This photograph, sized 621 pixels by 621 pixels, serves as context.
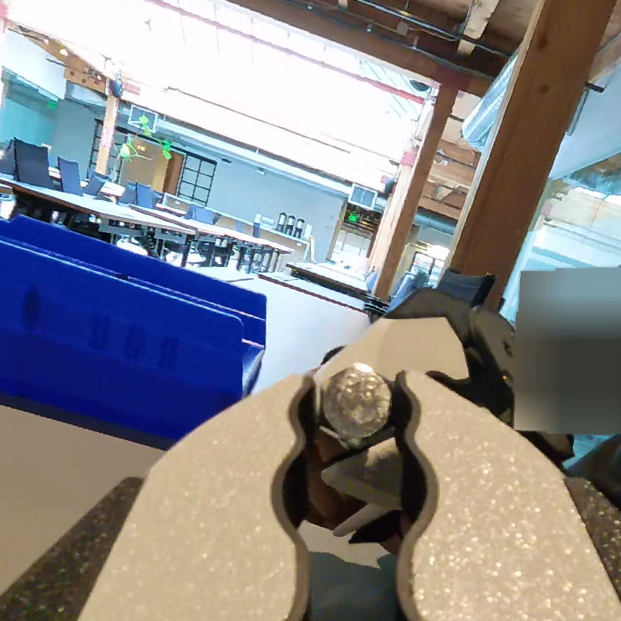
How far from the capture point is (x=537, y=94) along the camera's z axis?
5.592 ft

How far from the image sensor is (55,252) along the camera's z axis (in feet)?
1.971

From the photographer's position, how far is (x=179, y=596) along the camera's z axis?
0.230 ft

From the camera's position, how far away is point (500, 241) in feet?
5.670

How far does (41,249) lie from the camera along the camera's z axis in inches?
23.61

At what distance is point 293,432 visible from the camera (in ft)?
0.343

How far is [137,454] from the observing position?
0.384m
